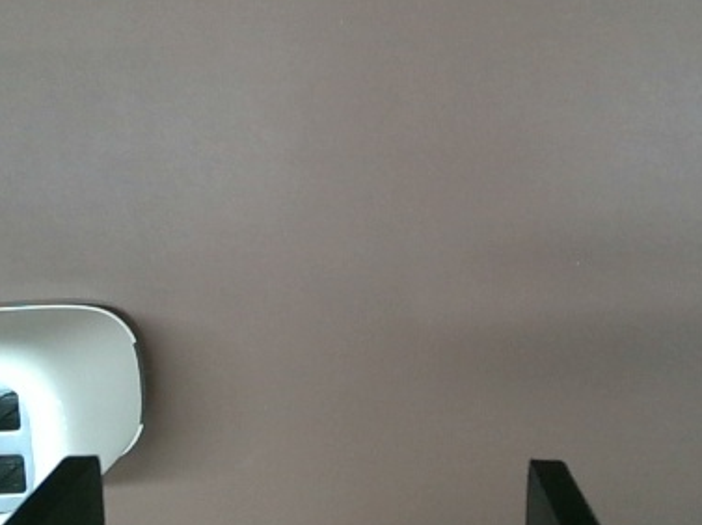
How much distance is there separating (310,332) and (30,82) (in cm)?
31.5

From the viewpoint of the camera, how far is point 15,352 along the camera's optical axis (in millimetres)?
462

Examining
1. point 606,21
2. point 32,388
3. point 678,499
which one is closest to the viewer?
point 32,388

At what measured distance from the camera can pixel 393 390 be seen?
624mm

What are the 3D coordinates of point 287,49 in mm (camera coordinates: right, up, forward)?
(-53, 178, 596)

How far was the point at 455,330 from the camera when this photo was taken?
61.8cm

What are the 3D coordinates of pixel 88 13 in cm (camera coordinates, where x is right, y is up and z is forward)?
(-21.9, 20.8, 59.4)

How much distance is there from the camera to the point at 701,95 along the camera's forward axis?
1.960ft

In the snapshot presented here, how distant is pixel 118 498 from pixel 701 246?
1.792 ft

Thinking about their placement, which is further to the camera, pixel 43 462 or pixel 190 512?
pixel 190 512

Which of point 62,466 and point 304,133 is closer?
point 62,466

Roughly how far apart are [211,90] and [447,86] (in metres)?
0.198

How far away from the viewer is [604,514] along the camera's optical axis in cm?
63.3

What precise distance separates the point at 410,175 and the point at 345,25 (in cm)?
13.7

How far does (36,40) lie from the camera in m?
0.596

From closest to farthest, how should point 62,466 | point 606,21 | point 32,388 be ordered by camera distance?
1. point 62,466
2. point 32,388
3. point 606,21

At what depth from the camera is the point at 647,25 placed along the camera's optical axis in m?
0.592

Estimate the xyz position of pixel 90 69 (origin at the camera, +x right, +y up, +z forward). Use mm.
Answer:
(-218, 162, 598)

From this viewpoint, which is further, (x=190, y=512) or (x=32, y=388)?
(x=190, y=512)

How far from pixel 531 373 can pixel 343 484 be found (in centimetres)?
18.8

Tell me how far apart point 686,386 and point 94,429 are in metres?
0.481

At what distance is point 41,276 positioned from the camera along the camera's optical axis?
61.6cm

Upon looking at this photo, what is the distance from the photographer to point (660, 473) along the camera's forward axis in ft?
2.064
